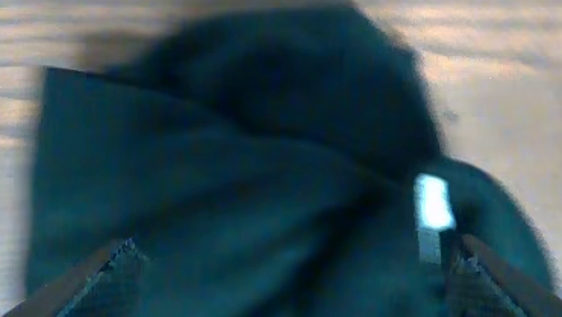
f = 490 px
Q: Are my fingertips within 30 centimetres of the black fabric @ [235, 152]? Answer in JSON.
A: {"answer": true}
